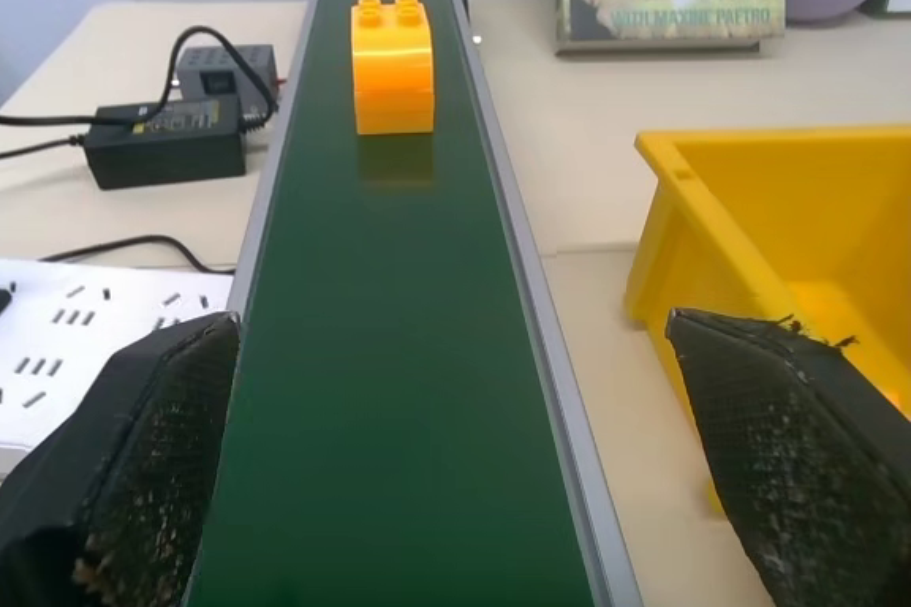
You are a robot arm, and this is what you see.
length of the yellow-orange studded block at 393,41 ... 6 centimetres
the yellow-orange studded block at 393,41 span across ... 3 centimetres
